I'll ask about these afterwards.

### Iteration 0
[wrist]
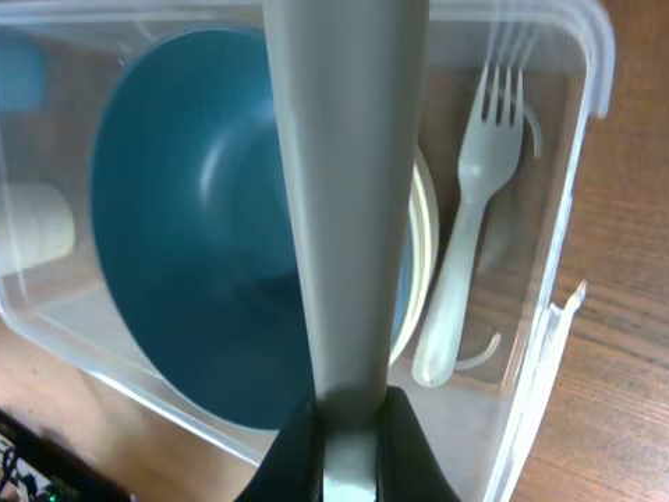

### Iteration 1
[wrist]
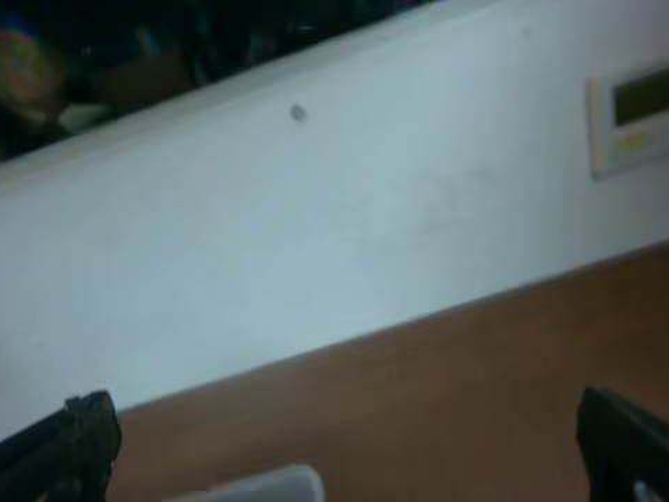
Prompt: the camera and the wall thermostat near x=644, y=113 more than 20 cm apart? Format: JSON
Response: {"estimate": true}

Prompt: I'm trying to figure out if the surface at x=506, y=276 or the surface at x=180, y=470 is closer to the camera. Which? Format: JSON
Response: {"estimate": "surface at x=180, y=470"}

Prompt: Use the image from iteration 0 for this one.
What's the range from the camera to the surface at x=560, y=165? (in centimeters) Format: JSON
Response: {"estimate_cm": 20.0}

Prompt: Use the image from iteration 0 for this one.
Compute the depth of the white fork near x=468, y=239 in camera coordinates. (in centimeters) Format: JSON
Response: {"estimate_cm": 22.8}

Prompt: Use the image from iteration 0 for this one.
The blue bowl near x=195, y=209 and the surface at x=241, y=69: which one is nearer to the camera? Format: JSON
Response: {"estimate": "surface at x=241, y=69"}

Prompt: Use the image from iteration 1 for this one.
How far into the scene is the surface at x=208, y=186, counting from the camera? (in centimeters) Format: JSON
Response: {"estimate_cm": 59.1}

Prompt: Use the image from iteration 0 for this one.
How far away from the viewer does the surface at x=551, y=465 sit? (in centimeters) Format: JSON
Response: {"estimate_cm": 23.5}

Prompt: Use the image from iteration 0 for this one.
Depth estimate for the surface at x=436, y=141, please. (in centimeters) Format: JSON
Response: {"estimate_cm": 22.6}

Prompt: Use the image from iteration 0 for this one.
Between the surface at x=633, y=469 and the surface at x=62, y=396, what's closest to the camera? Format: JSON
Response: {"estimate": "surface at x=633, y=469"}

